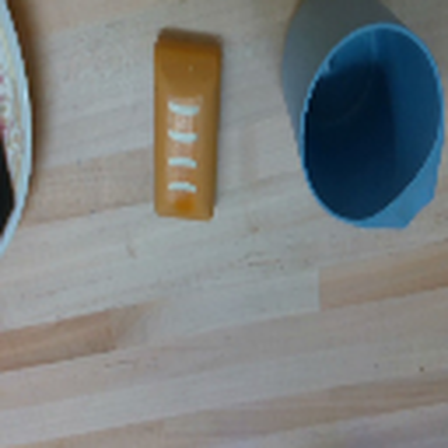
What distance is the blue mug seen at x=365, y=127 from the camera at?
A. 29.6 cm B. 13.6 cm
A
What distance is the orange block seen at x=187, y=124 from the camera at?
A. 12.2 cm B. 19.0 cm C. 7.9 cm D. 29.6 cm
D
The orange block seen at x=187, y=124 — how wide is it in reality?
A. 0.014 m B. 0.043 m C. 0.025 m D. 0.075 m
B
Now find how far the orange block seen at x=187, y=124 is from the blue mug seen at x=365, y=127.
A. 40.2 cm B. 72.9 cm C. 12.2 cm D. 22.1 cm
C
